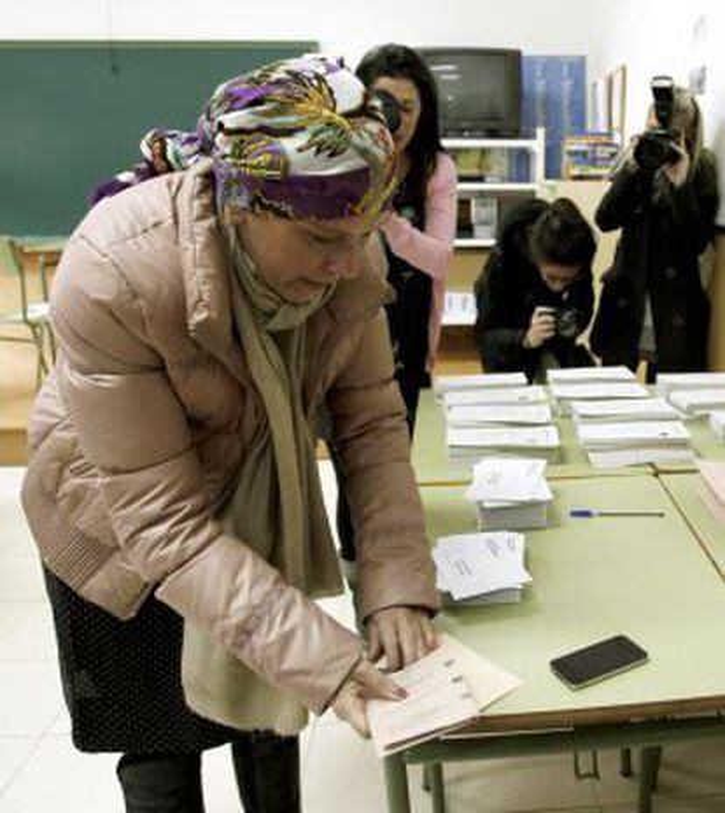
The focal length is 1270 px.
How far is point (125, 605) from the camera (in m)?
1.670
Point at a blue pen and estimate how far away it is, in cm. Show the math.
Pixel: (612, 512)
Endpoints: (570, 512), (664, 514)
Size in the image = sqrt((664 - 570)^2 + (514 - 512)^2) = 94 px
True size: about 14.6 cm
Distance from the camera = focal length * true size / size in the image = 1270 * 14.6 / 94 = 197.3 cm
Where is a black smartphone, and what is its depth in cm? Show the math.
Pixel: (598, 661)
Endpoints: (554, 673), (641, 649)
Size in the image = sqrt((641 - 554)^2 + (673 - 649)^2) = 90 px
True size: about 11.7 cm
Distance from the camera = focal length * true size / size in the image = 1270 * 11.7 / 90 = 165.1 cm
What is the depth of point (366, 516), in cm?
172.0
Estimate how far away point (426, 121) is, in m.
2.511
